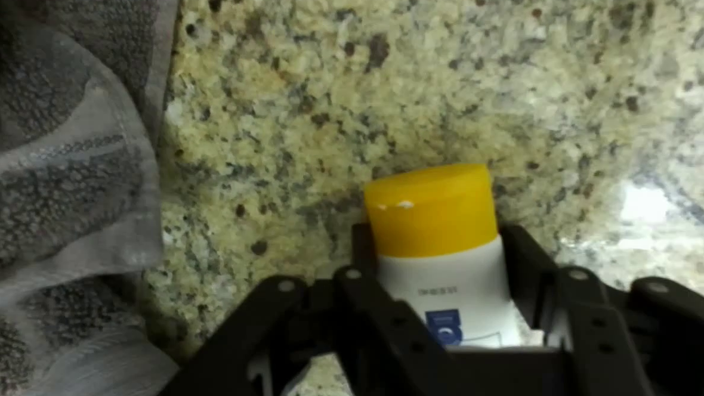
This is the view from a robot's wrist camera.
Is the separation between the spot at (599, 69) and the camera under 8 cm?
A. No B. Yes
A

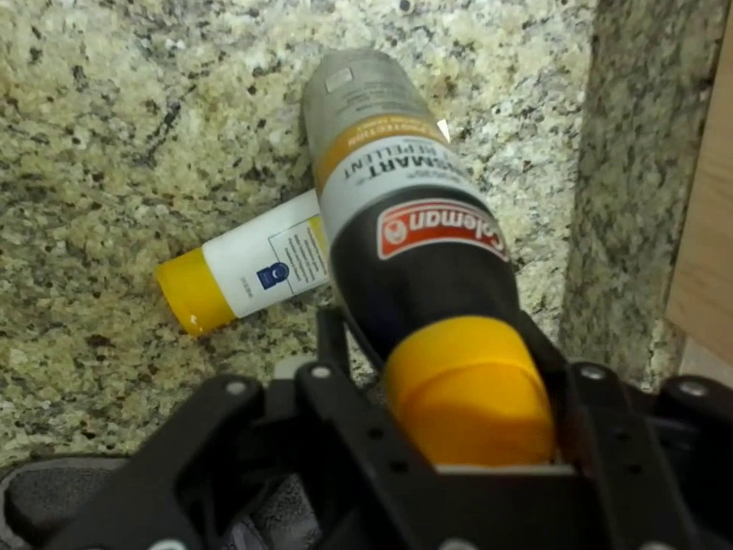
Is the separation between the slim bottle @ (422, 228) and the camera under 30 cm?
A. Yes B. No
A

